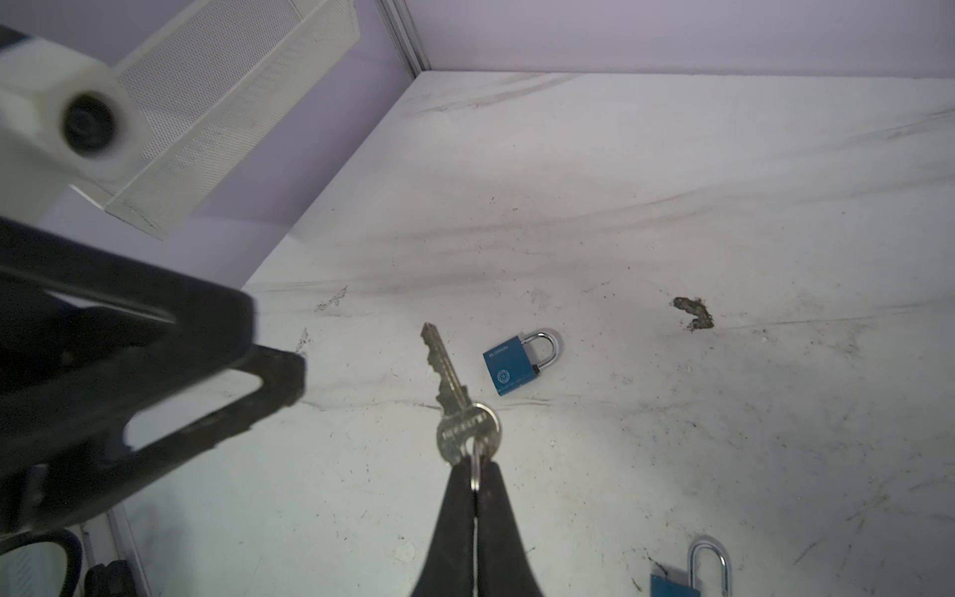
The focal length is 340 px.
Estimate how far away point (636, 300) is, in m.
0.283
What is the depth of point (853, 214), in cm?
25.8
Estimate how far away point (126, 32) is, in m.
0.352
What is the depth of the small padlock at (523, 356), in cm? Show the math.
Real size ≈ 3.6 cm
Edges: (513, 337), (534, 378)
Apparent size = √((534 − 513)² + (378 − 337)²) = 46 px
Depth = focal length × real size ÷ apparent size = 340 × 3.6 ÷ 46 = 26.6 cm
